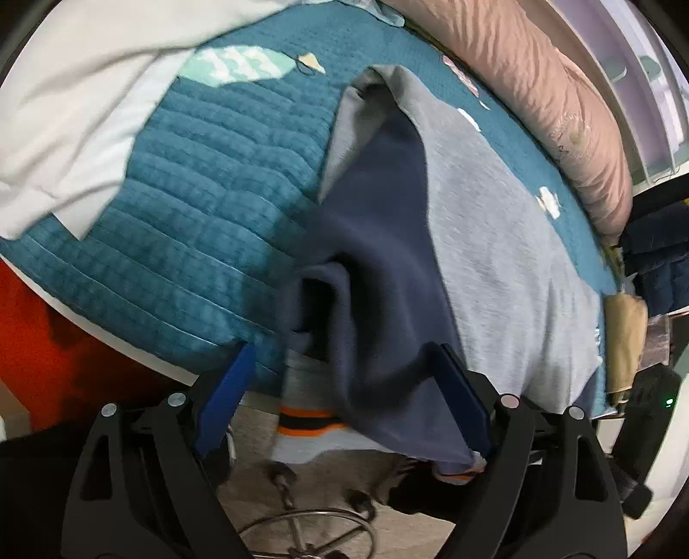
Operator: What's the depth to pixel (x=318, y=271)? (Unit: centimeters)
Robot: The camera is 9.7 cm from pixel (x=318, y=271).
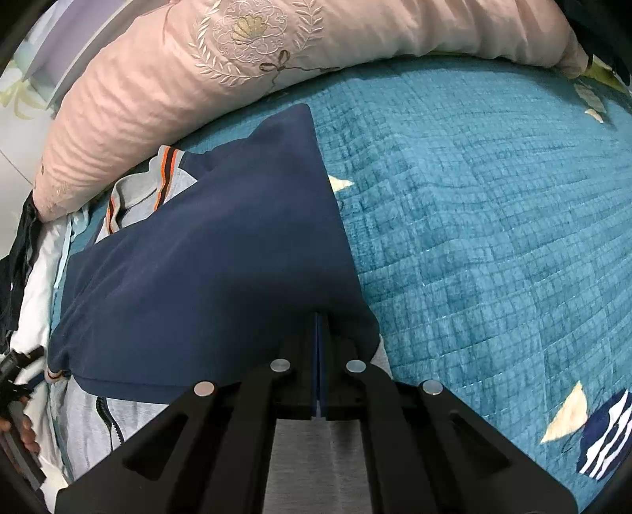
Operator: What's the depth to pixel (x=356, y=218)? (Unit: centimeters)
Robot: The camera is 14.0 cm from pixel (x=356, y=218).
